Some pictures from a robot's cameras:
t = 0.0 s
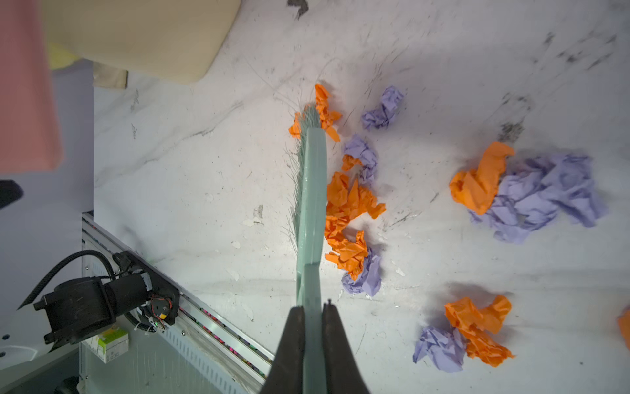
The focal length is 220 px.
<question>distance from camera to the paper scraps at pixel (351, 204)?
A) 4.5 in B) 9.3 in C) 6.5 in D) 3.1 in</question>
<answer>B</answer>
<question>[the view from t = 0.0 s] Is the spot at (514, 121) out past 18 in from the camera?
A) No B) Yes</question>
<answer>A</answer>
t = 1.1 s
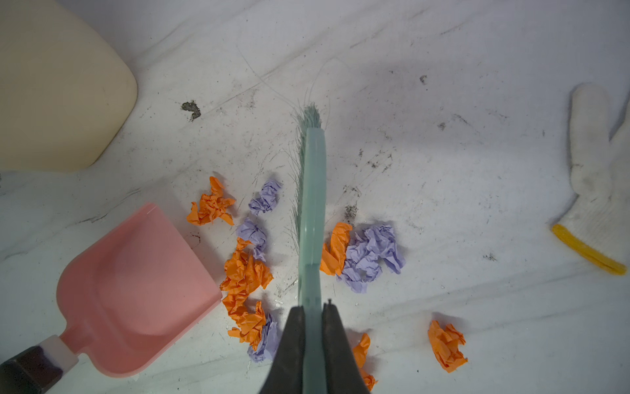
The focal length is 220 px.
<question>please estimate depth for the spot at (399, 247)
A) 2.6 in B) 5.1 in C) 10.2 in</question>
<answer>C</answer>
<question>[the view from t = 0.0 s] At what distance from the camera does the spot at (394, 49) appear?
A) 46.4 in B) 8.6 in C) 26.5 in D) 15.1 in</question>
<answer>B</answer>
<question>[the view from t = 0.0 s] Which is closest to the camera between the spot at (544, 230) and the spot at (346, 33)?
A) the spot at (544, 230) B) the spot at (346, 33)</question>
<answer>A</answer>
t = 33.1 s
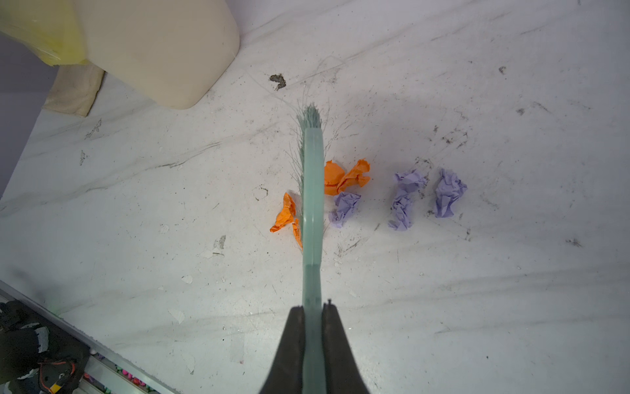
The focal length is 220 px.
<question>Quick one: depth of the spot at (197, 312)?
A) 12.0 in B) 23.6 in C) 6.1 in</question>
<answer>A</answer>
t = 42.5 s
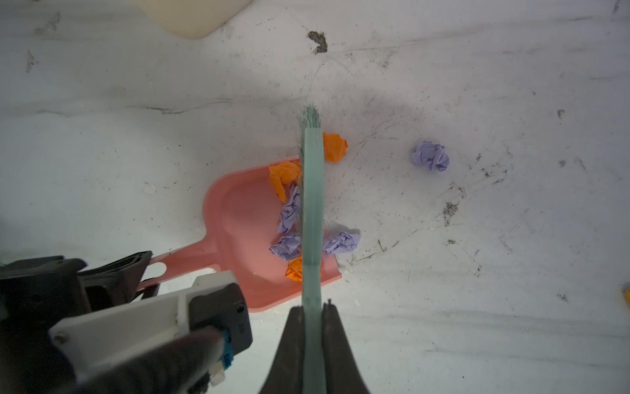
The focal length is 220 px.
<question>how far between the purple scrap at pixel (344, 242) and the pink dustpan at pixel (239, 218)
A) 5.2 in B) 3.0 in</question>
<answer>A</answer>
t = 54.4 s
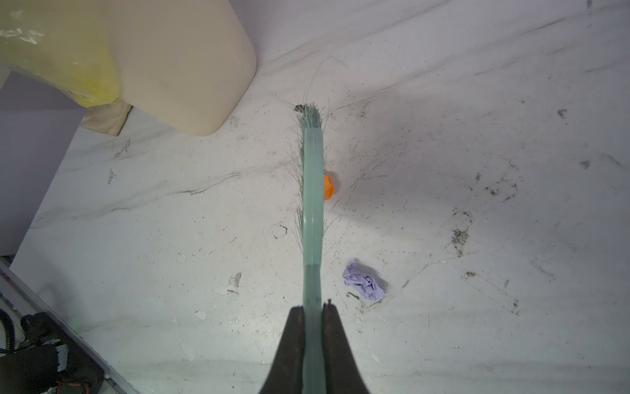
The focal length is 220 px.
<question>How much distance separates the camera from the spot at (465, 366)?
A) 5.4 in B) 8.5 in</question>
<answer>B</answer>
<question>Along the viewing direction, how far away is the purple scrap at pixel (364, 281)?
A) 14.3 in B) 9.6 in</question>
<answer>B</answer>
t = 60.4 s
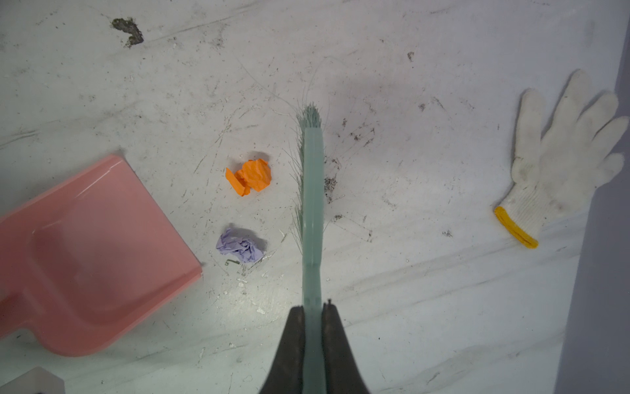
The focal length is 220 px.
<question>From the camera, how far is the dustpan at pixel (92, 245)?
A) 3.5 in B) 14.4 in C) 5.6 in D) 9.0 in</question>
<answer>D</answer>
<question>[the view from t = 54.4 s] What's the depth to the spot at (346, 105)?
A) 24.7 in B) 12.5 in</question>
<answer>B</answer>
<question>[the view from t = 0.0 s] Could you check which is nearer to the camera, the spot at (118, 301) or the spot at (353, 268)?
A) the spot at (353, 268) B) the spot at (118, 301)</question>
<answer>A</answer>
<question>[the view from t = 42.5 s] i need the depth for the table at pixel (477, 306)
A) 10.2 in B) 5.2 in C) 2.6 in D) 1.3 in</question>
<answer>A</answer>
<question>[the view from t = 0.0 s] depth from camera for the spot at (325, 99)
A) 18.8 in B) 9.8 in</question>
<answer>B</answer>
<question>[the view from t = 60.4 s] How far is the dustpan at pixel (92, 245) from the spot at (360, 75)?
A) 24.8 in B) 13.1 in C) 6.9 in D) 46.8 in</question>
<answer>B</answer>
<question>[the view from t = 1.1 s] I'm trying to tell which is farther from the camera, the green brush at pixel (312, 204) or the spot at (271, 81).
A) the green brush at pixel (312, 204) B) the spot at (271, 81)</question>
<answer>B</answer>
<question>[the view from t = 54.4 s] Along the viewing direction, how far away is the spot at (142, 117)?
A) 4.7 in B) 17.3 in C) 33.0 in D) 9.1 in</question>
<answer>B</answer>
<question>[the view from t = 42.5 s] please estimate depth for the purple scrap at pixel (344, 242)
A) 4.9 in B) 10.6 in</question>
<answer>B</answer>
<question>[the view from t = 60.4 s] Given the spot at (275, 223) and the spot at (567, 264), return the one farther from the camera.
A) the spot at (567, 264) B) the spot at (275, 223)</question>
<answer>A</answer>
